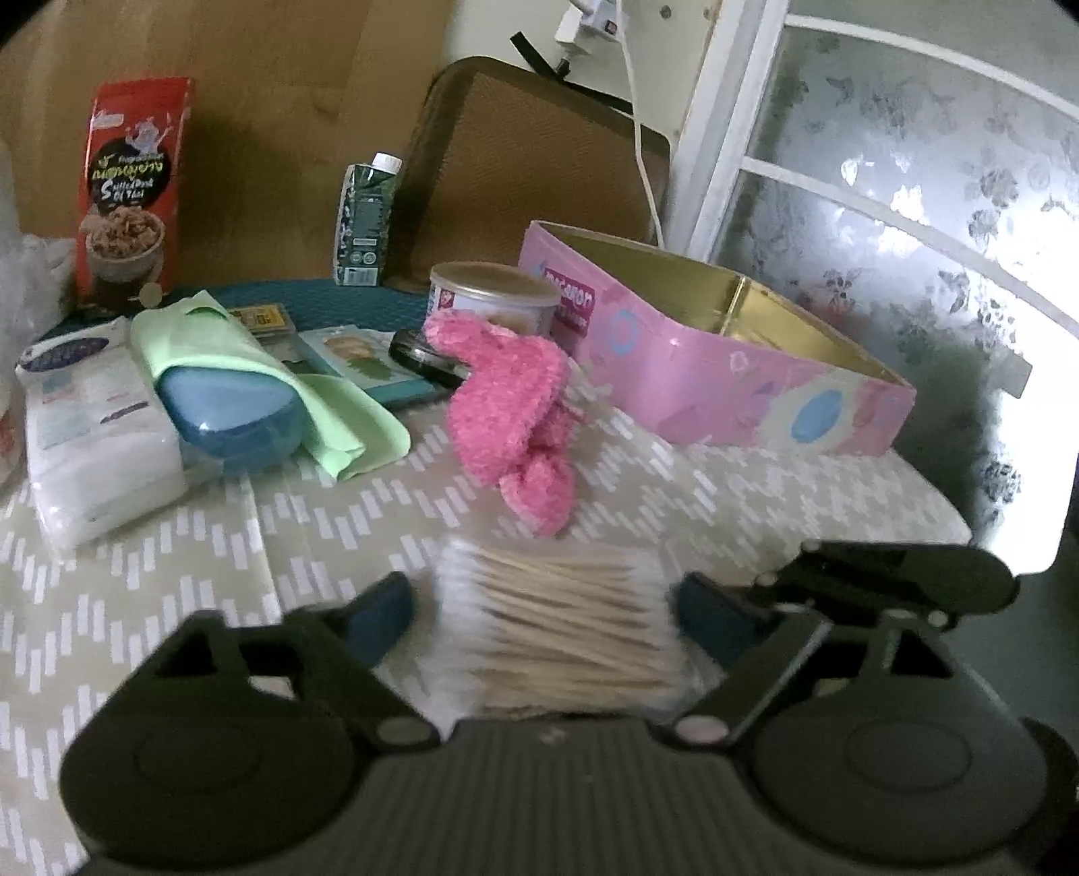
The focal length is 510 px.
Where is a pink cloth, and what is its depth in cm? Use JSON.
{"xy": [507, 421], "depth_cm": 19.2}
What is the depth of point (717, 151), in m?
0.639
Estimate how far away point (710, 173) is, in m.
0.659
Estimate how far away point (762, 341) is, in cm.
57.1
